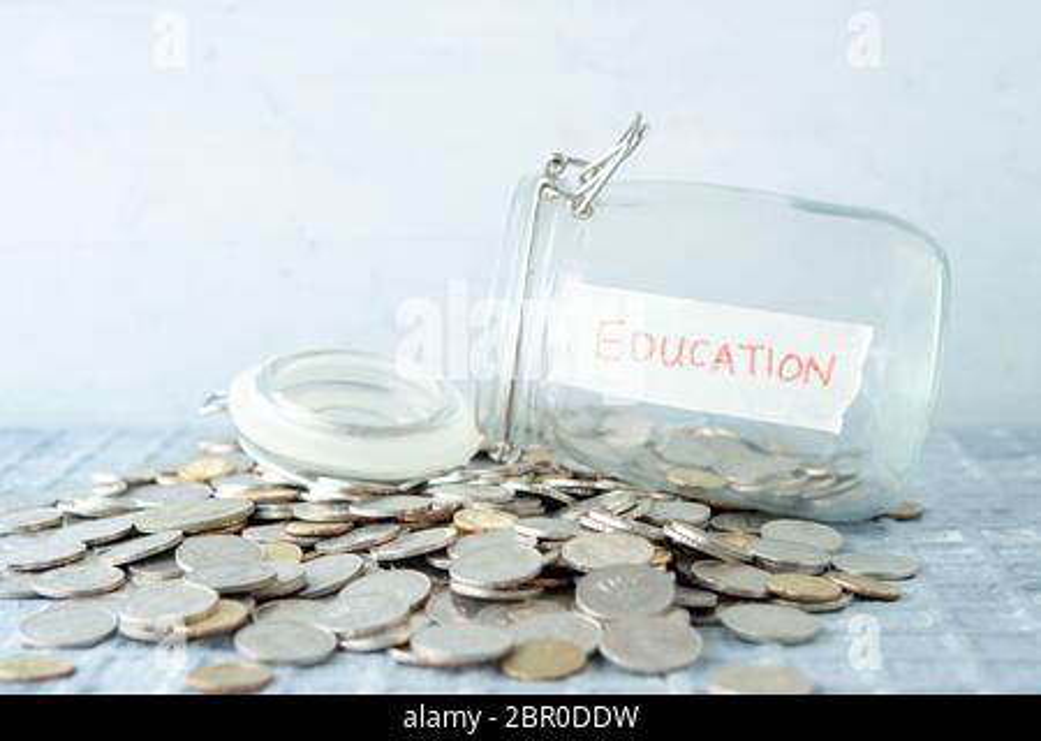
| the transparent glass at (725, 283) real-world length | 12 cm |
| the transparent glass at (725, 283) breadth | 8 cm |
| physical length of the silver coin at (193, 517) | 3 cm |
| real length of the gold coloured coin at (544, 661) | 2 cm |
